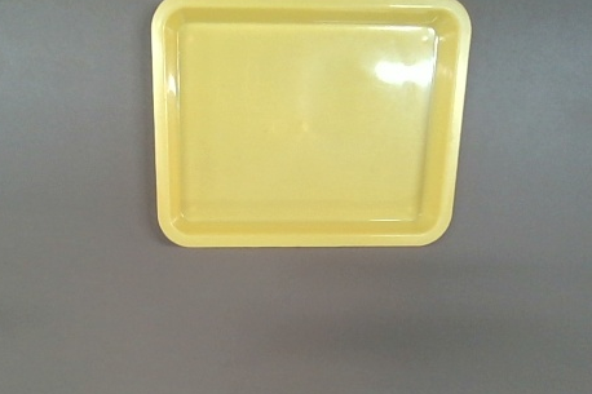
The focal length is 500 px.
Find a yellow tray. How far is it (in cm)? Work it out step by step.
Location: (308, 115)
Opposite edges: (154, 120), (462, 120)
Apparent size = 462 - 154 = 308 px
Physical size ≈ 33.5 cm
Depth = focal length * physical size / apparent size = 500 * 33.5 / 308 = 54.4 cm
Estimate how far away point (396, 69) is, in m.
0.554
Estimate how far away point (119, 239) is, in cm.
59.0
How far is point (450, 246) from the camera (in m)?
0.603
